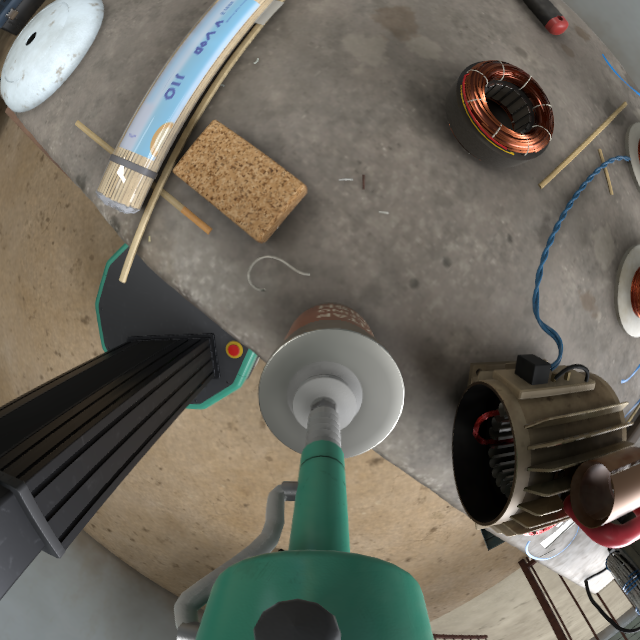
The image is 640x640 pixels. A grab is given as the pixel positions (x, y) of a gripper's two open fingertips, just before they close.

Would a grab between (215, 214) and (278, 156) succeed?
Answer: Yes

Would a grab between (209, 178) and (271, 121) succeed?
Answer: No

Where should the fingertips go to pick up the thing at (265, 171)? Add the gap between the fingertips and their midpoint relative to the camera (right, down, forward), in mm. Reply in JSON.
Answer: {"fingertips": [[213, 217], [271, 147]], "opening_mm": 84, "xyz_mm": [-72, -126, 270]}

